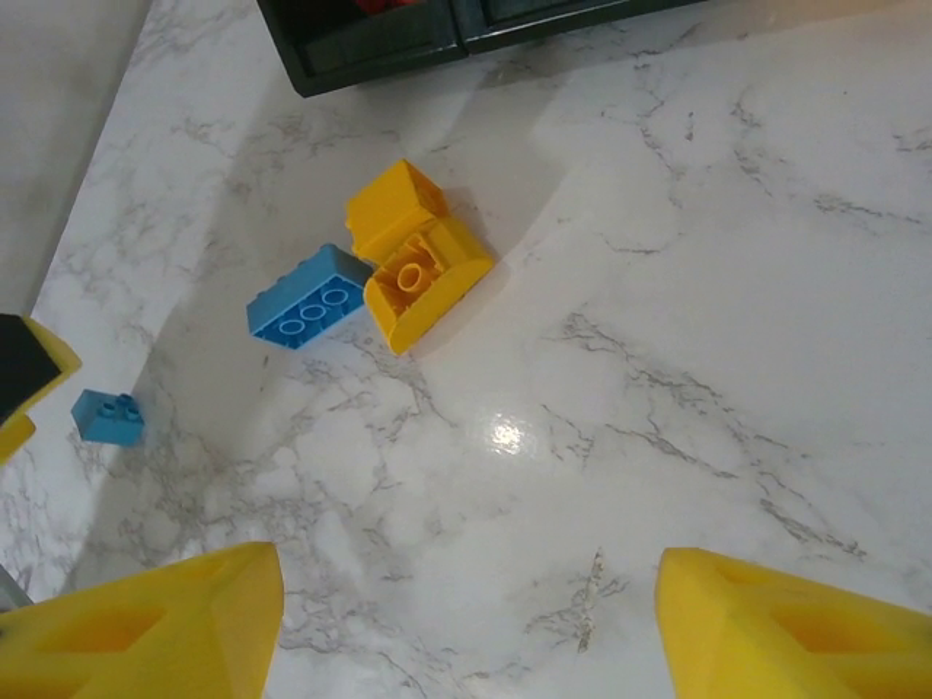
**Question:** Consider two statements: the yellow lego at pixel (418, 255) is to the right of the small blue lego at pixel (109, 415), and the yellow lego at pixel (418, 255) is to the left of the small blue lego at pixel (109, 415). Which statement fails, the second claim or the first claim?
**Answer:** the second claim

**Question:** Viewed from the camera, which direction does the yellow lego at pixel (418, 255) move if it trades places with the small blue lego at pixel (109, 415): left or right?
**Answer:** left

